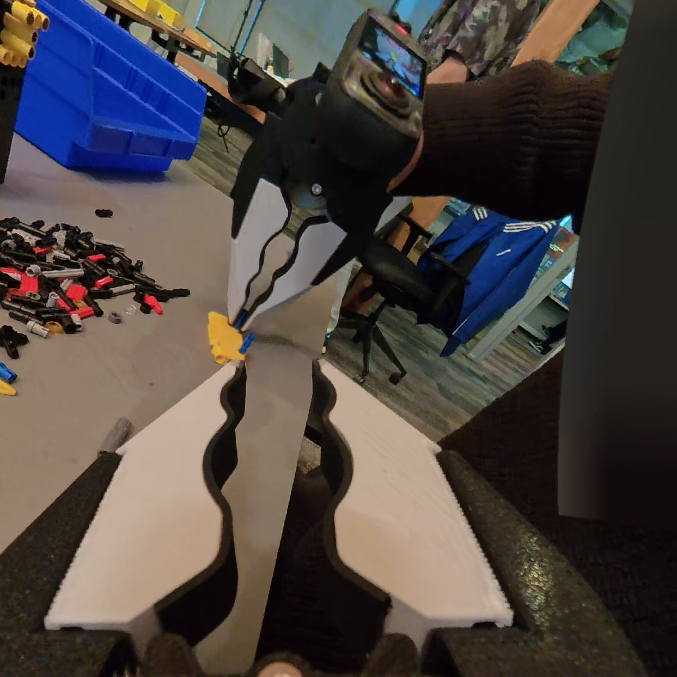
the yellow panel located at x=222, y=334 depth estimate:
31.5 cm.
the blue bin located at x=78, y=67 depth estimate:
36.2 cm.
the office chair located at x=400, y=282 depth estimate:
209.5 cm.
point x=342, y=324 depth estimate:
237.4 cm.
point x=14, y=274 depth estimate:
23.1 cm.
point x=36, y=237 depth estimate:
27.4 cm.
